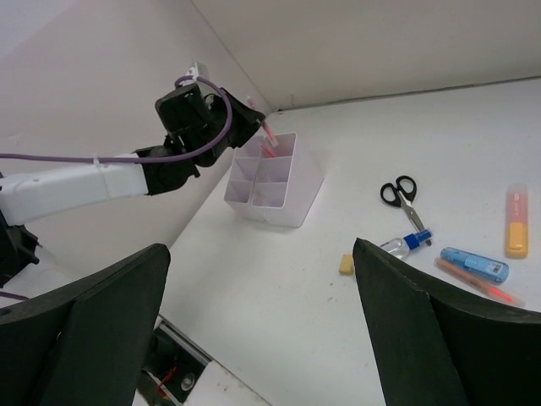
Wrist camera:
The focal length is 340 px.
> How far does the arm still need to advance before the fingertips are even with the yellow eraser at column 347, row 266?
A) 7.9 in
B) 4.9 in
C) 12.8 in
A
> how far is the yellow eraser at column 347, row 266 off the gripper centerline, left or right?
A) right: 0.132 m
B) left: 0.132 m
A
